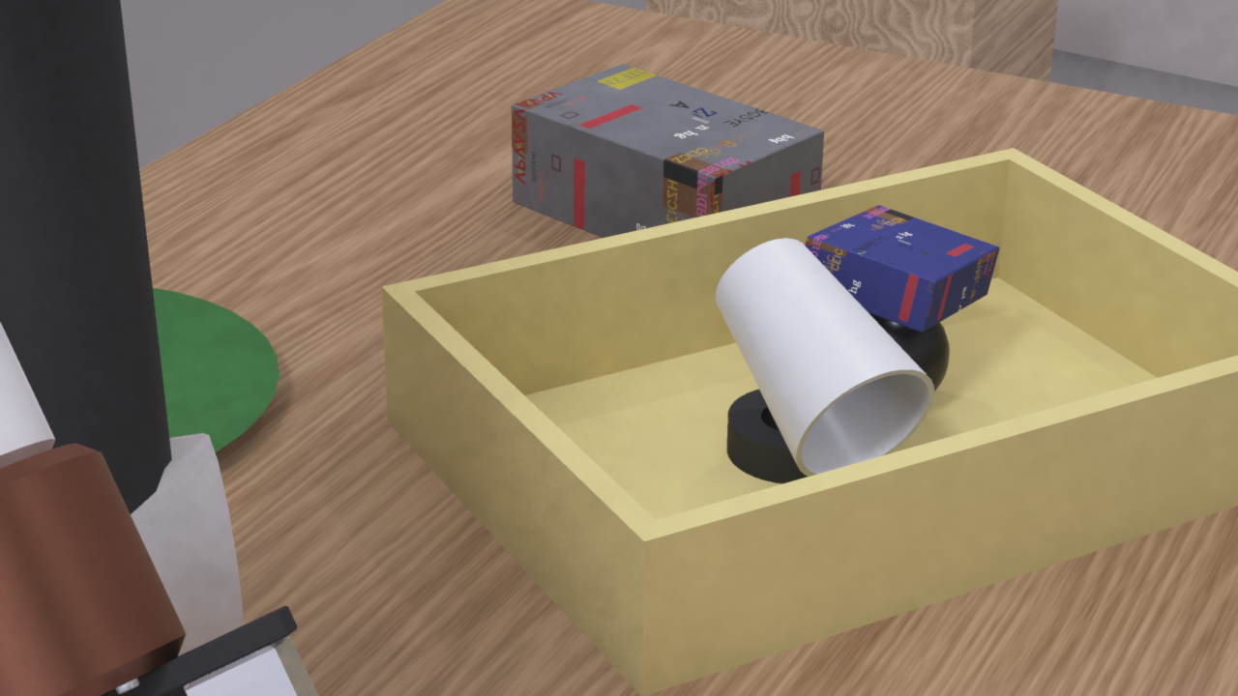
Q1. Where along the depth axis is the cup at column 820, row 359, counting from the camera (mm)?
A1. 1024

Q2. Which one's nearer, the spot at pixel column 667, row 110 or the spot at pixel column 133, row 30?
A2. spot at pixel column 667, row 110

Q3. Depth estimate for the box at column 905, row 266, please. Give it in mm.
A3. 1091

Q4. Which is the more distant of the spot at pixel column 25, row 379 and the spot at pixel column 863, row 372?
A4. spot at pixel column 863, row 372

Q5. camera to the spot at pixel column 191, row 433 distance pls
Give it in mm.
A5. 1101

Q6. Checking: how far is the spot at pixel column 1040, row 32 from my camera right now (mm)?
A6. 2910

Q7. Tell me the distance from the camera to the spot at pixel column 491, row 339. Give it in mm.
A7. 1131

